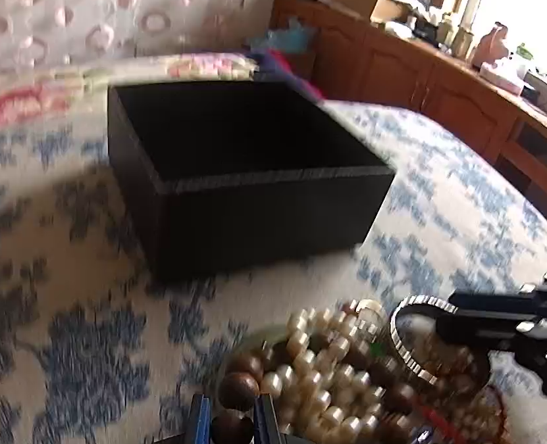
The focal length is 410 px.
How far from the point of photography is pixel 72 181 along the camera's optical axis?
0.24m

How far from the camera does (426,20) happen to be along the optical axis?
1.64m

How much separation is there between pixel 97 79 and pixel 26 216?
107.6 centimetres

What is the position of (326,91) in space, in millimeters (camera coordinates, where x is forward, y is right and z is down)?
(1912, 263, -649)

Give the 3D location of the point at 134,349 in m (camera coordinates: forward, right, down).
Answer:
(0.156, -0.058, 0.052)

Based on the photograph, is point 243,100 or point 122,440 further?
point 243,100

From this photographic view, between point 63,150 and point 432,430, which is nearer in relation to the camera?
point 432,430

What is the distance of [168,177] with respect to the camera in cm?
24.8

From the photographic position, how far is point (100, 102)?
39.38 inches

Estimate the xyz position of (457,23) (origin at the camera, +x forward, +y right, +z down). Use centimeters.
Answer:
(160.5, 86.3, -97.1)

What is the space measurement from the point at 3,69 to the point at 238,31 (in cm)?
124.5

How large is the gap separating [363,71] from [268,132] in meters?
1.57

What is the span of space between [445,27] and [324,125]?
178.0 cm

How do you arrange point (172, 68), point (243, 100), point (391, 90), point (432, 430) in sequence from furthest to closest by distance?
point (391, 90) > point (172, 68) > point (243, 100) > point (432, 430)

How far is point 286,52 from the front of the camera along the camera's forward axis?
1.82 m

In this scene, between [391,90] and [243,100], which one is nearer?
[243,100]

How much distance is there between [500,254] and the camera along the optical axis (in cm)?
28.9

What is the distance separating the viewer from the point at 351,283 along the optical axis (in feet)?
0.71

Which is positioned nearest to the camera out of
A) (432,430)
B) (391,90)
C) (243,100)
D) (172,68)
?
(432,430)

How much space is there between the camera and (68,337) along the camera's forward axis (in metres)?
0.15

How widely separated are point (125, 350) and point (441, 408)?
0.15 m

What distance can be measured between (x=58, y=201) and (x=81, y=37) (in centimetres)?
193.9

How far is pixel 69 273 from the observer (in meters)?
0.18
